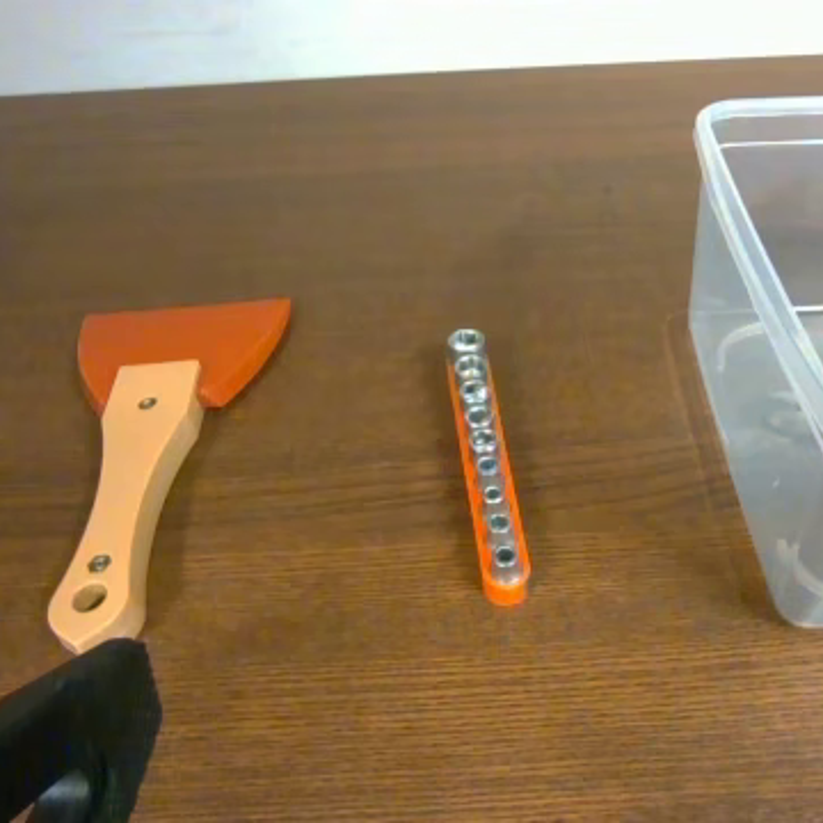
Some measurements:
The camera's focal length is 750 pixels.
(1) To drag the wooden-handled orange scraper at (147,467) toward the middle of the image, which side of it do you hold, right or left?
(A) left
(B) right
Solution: B
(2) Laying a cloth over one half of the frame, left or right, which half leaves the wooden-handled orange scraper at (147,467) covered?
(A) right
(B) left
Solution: B
